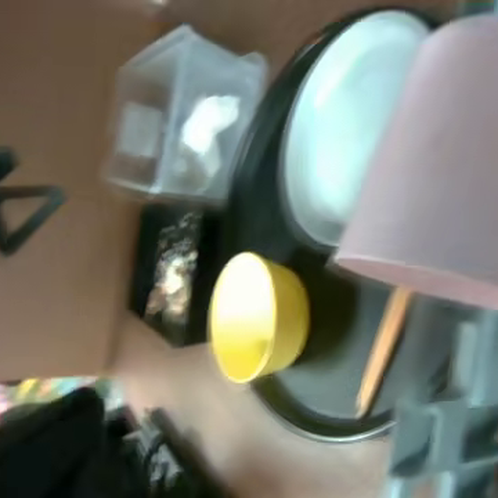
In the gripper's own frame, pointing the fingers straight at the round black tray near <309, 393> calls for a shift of 0.5 centimeters to the left and 21.4 centimeters down.
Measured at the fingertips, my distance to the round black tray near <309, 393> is 32.1 centimeters.
